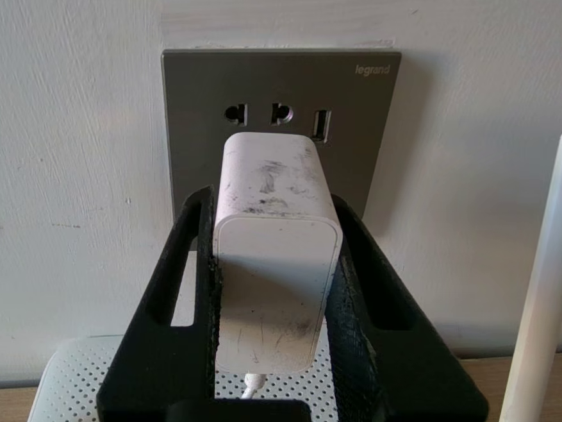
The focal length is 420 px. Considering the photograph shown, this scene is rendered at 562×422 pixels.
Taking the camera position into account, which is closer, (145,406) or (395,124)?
(145,406)

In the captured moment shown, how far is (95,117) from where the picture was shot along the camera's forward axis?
6.42 inches

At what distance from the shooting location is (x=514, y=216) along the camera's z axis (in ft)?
0.737

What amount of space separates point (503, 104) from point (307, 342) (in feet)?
0.449

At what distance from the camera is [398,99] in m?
0.176

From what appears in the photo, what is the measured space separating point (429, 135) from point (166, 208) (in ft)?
0.396

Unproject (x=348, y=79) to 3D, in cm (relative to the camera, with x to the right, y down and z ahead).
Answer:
(2.4, -4.9, 16.1)

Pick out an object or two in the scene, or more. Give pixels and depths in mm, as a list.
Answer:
- dark grey wall socket [204,93]: 155 mm
- white router [75,395]: 208 mm
- white adapter [276,253]: 97 mm

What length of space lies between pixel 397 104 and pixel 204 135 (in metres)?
0.080

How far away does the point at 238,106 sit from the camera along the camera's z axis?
0.532ft

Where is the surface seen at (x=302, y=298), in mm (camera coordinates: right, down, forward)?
(5, 22, 105)

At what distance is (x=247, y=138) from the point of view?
127 mm

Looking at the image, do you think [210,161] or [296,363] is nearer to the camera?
[296,363]

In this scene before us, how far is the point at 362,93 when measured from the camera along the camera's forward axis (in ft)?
0.543

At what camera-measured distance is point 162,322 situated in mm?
81

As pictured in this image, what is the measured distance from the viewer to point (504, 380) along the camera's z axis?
0.268 m

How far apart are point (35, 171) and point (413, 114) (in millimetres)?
164

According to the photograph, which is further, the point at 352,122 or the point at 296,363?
the point at 352,122
